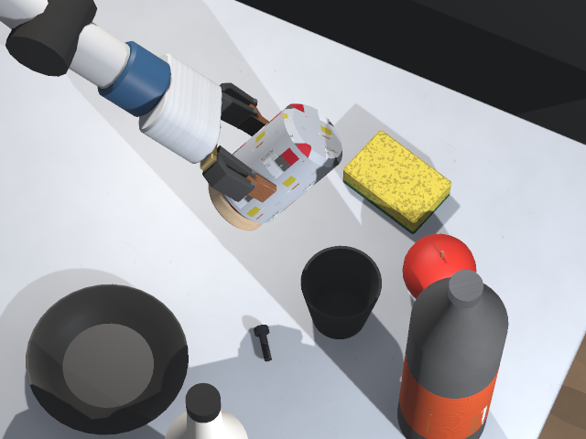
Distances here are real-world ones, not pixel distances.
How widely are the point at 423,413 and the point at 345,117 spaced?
387mm

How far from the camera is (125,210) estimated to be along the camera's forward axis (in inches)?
92.67

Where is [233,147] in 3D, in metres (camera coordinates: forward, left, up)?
(2.387, 0.062, 0.075)

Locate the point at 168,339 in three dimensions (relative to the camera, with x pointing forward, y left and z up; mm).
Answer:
(2276, 124, -120)

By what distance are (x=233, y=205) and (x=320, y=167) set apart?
96 mm

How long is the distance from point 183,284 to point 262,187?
258 mm

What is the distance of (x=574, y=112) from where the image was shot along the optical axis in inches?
104.81

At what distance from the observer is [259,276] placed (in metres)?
2.32

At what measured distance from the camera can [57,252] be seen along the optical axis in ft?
7.65

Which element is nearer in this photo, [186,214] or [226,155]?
[226,155]

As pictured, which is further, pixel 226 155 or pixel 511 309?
pixel 511 309

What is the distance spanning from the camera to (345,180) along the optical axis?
2362 mm

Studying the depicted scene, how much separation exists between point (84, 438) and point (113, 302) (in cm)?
14.3

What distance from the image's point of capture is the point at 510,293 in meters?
2.32

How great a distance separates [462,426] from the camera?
217.2 centimetres

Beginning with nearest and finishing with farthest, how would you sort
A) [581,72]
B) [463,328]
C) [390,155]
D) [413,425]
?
[463,328] < [413,425] < [390,155] < [581,72]

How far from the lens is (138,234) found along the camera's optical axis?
92.21 inches

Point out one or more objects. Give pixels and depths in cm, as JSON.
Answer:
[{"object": "bolt", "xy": [264, 341], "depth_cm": 227.9}, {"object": "jar", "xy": [283, 163], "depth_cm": 209.0}]
